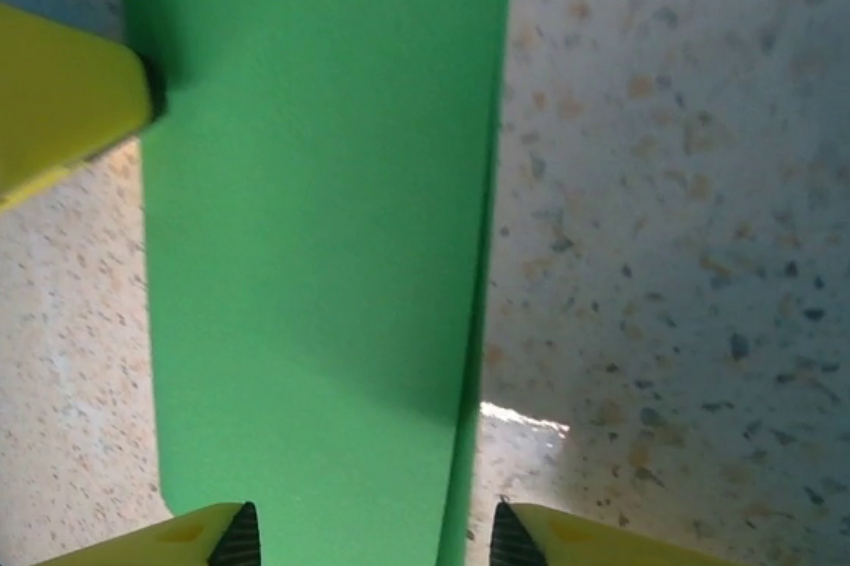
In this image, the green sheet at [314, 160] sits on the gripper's left.
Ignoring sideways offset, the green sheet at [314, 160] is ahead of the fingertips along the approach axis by 2 inches.
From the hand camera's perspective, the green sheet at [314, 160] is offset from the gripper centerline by 2 inches up.
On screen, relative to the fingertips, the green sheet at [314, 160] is higher.
